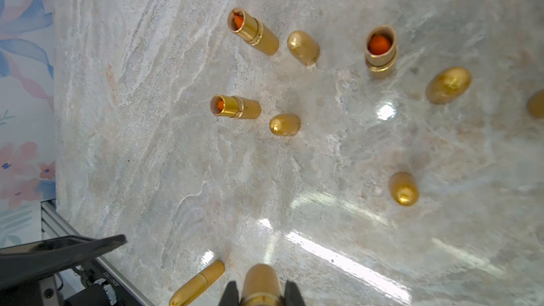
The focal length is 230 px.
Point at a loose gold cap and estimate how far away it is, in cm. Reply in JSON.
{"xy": [404, 188], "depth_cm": 14.9}
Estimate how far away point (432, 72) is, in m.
0.163
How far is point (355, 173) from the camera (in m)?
0.197
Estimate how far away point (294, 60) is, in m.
0.210
